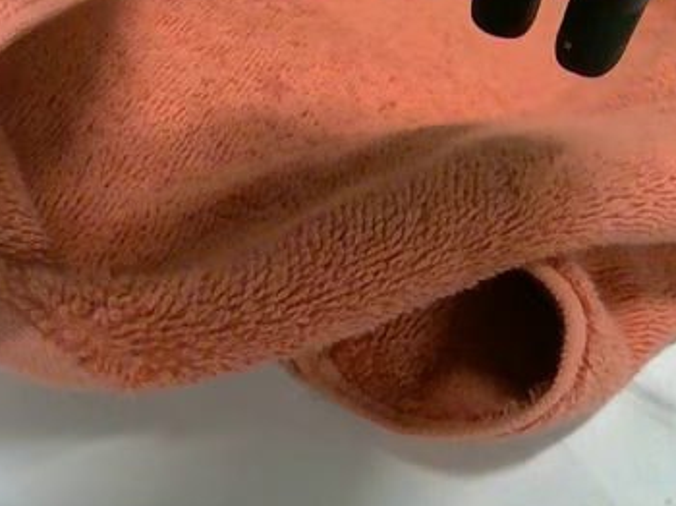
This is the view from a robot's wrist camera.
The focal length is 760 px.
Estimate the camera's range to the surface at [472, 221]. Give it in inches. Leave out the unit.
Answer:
6.5
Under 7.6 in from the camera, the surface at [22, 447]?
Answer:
Yes
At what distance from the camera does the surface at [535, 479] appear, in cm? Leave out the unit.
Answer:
18.2
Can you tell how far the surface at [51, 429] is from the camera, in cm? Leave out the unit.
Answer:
14.3
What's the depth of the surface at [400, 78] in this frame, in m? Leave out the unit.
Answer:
0.279
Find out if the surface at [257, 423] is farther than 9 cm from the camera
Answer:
Yes
